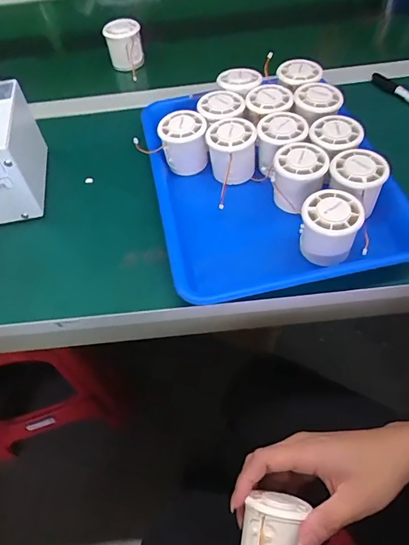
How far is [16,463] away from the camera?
1.07 metres

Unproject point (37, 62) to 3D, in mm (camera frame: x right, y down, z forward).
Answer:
(-280, -351, 729)

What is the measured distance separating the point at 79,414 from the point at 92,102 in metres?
0.68

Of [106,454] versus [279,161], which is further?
[106,454]

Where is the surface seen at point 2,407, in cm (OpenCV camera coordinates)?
(-43.2, 28.8, 93.0)

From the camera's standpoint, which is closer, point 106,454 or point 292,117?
point 292,117

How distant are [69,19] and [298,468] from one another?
1.11 metres

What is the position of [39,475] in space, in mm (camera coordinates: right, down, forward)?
(-412, 508, 1087)

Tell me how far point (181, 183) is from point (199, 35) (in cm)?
43.4

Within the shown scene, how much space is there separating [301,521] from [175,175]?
1.268ft

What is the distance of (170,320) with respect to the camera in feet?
1.46

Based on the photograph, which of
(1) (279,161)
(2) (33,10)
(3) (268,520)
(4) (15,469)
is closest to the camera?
(3) (268,520)

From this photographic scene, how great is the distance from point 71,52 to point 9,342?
532 mm

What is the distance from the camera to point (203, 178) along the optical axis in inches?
21.16

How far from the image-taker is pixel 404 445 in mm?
365

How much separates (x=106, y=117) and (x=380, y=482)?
1.833ft

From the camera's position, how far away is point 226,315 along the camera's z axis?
0.44 metres

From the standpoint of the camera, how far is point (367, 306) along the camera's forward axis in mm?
448

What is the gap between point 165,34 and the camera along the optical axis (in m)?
0.83

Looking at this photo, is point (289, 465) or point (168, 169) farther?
point (168, 169)

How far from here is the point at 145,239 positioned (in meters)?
0.52

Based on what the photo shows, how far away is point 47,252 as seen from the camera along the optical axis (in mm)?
511

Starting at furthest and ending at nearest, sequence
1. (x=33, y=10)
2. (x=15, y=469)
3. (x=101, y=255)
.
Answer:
(x=15, y=469) → (x=33, y=10) → (x=101, y=255)
